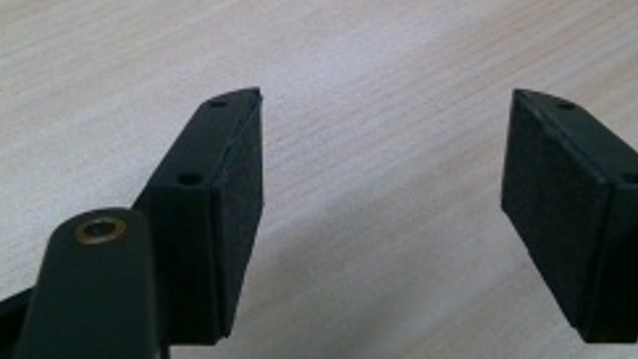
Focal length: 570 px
From the viewpoint of this photo, the surface at column 321, row 1 is 0.149 m away.
Of the surface at column 316, row 106 and the surface at column 224, row 300, the camera is closer to the surface at column 224, row 300.
Seen from the camera, the surface at column 332, row 19 lies at a depth of 0.147 m.
The depth at the surface at column 368, row 87 is 0.141 m.
The surface at column 43, row 216 lies at roughly 0.127 m from the camera.
The estimated distance from the surface at column 224, row 300 to the surface at column 332, row 19 is 0.089 m.
The surface at column 271, row 218 appears at a camera distance of 0.128 m.
